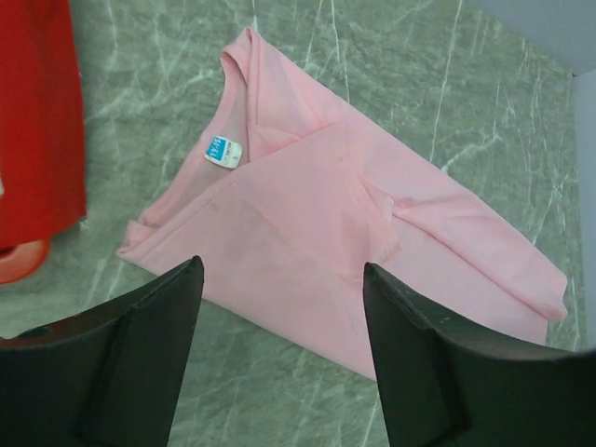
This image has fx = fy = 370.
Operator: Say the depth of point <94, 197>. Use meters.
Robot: 0.268 m
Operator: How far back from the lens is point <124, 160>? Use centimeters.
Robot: 28.1 cm
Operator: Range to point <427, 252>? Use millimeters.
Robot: 438 mm
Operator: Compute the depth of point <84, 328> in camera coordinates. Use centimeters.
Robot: 7.8 cm
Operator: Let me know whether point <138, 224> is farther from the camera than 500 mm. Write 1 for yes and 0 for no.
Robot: 0
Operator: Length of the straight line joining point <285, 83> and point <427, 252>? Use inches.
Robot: 10.0 in
